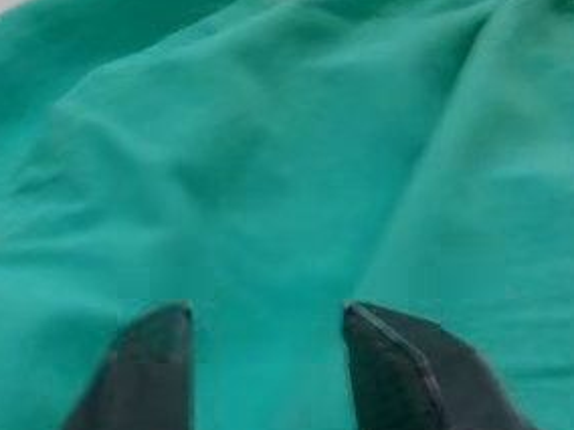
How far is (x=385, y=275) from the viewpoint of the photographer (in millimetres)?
163

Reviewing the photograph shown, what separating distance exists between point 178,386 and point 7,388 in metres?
0.064

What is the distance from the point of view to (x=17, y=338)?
133mm

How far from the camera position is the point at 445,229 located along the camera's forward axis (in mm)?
177

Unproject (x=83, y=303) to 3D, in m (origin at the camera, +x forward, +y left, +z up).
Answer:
(0.142, 0.037, -0.016)

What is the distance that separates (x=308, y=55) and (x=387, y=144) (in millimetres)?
46

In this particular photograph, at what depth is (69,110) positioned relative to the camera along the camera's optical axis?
7.74 inches

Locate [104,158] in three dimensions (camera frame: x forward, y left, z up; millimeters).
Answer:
(180, 42, 13)

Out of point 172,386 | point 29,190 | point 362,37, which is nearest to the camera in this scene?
point 172,386

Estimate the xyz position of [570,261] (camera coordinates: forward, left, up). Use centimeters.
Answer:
(17.4, -5.9, -1.0)

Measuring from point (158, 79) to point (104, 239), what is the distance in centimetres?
6.3

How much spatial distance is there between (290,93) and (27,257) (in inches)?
3.63

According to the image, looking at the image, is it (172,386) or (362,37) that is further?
(362,37)

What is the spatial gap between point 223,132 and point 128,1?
0.084 meters

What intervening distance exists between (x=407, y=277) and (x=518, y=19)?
130mm

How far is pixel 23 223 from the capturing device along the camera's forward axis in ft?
0.545

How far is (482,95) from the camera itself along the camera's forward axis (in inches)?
8.61

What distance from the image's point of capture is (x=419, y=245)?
0.171 metres

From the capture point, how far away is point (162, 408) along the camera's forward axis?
0.228 feet

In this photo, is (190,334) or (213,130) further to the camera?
(213,130)

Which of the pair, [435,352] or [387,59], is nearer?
[435,352]

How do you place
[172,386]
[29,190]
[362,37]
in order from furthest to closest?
[362,37] → [29,190] → [172,386]

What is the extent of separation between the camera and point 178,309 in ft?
0.293
